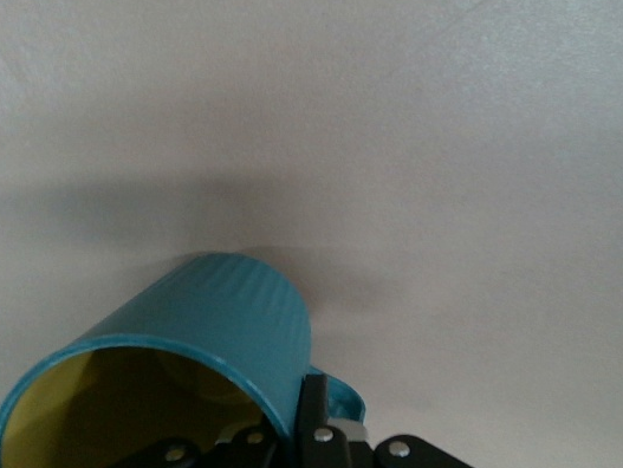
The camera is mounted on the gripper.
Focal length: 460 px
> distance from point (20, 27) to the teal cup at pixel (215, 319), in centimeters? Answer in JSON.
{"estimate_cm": 15.9}
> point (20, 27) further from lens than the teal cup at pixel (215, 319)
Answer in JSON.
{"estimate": true}
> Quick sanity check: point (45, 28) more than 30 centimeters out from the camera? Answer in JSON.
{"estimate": false}
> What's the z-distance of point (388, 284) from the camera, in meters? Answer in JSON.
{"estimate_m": 0.216}
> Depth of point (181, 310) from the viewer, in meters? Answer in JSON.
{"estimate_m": 0.133}
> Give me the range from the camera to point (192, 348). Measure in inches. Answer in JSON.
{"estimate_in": 4.5}
